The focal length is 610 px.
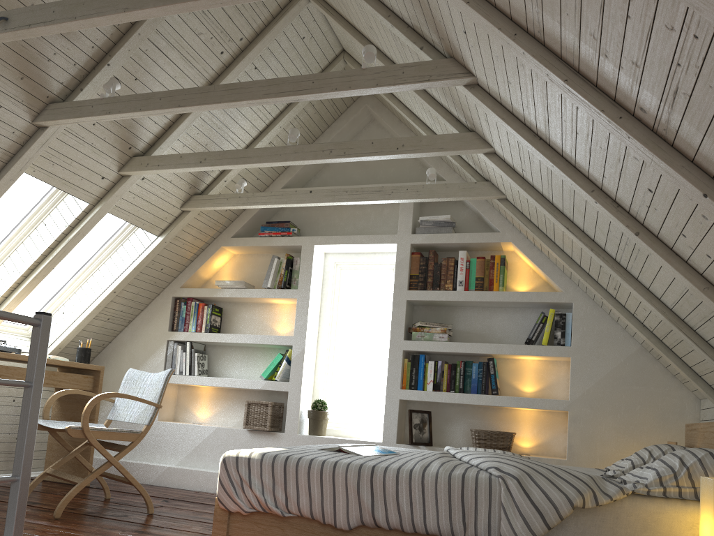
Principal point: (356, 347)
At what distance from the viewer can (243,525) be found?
224 cm

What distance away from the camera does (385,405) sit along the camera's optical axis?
3.99m

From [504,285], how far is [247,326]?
6.29ft

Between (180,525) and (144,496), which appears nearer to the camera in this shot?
(180,525)

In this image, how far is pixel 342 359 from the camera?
14.8ft

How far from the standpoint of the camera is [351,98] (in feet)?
14.1

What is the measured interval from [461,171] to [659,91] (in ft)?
8.49

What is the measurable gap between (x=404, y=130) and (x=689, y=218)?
9.17 ft

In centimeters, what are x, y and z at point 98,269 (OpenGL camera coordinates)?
(-180, 55, -428)

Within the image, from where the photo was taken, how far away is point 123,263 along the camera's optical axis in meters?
4.21

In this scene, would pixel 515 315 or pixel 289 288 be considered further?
pixel 289 288

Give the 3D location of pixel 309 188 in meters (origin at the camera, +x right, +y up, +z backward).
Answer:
(-0.34, 1.13, -4.38)

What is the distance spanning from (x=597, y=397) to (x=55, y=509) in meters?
3.06

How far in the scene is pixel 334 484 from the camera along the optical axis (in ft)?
6.81

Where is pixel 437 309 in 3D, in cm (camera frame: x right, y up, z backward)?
(55, 26, -418)

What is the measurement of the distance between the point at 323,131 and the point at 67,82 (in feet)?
6.22

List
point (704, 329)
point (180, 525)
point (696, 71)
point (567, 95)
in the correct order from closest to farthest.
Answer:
point (696, 71)
point (567, 95)
point (704, 329)
point (180, 525)

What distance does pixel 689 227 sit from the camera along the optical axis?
1767 mm

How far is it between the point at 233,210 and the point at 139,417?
1.76m

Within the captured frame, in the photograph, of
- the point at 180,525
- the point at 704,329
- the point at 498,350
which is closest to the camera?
the point at 704,329

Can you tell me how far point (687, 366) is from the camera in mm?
3027

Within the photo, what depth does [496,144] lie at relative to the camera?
2729 millimetres

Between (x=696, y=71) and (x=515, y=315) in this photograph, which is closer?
(x=696, y=71)
